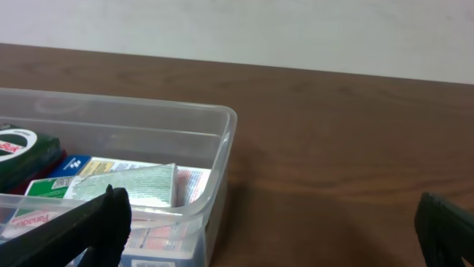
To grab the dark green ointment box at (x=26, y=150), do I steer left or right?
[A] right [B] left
[B] left
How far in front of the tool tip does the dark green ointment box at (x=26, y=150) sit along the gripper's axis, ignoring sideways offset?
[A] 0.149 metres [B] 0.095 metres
[A] 0.149 metres
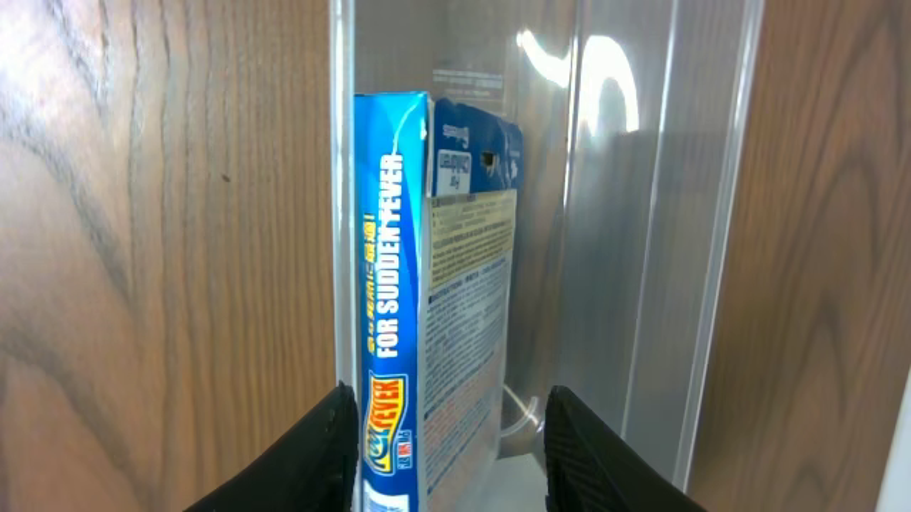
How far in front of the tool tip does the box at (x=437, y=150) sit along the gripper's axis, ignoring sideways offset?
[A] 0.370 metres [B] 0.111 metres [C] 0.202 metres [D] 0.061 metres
[D] 0.061 metres
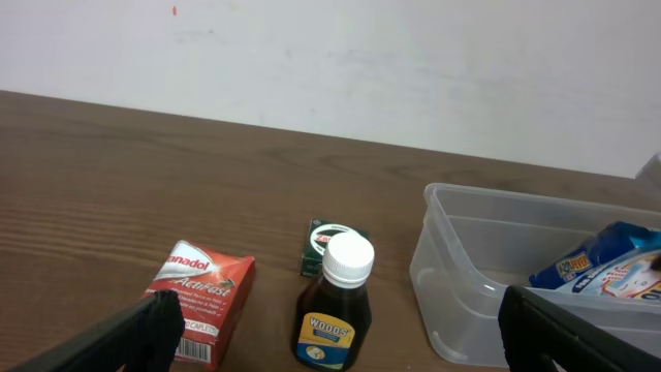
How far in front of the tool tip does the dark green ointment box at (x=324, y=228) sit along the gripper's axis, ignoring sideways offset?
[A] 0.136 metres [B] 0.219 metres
[B] 0.219 metres
